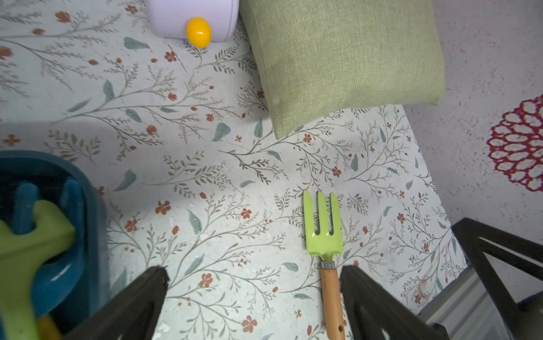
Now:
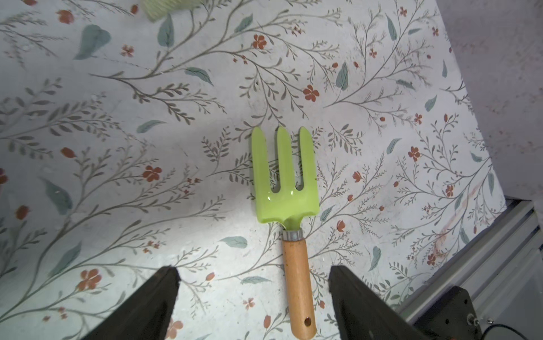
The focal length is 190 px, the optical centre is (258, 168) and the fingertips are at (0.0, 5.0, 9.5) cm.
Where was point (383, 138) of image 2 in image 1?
[381, 205]
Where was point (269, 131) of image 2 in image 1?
[313, 193]
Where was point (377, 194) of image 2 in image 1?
[379, 244]
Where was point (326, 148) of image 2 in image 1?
[346, 208]
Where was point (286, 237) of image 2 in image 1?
[324, 266]
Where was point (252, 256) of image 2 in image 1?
[301, 278]
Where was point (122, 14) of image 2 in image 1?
[237, 118]
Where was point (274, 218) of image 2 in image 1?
[316, 252]
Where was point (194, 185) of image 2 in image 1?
[268, 224]
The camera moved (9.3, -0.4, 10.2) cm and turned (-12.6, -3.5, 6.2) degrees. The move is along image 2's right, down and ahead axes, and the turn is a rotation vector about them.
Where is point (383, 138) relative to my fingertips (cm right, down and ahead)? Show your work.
In image 1: (381, 205)
Lens distortion: small
With the camera's turn undone = (381, 205) rotated by (12.6, 3.5, -6.2) degrees = (398, 149)
Disparity in x = 398 - 383 = 15 px
Pixels from centre = 398 - 258 = 140 px
Depth = (focal length × move right - pixels from centre × move ahead) / disparity = (190 × 9.3 - 140 × 10.2) / 15 = (1767 - 1428) / 15 = 339 / 15 = 22.6 cm
Right of the camera ≈ 14.9 cm
Down from the camera ≈ -3.4 cm
From the fingertips = (right, down, depth) - fingertips = (14.9, -3.4, 22.6) - (0.0, 5.0, 9.5) = (14.9, -8.4, 13.1) cm
Between the fingers? no
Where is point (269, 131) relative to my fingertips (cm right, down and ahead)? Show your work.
In image 1: (313, 193)
Lens distortion: small
With the camera's turn undone = (313, 193) rotated by (12.6, 3.5, -6.2) degrees = (326, 144)
Disparity in x = 326 - 269 = 57 px
Pixels from centre = 326 - 258 = 68 px
Depth = (focal length × move right - pixels from centre × move ahead) / disparity = (190 × 9.3 - 68 × 10.2) / 57 = (1767 - 693.6) / 57 = 1073.4 / 57 = 18.8 cm
Right of the camera ≈ 1.1 cm
Down from the camera ≈ -3.5 cm
From the fingertips = (right, down, depth) - fingertips = (1.1, -3.5, 18.8) - (0.0, 5.0, 9.5) = (1.1, -8.5, 9.3) cm
Between the fingers? no
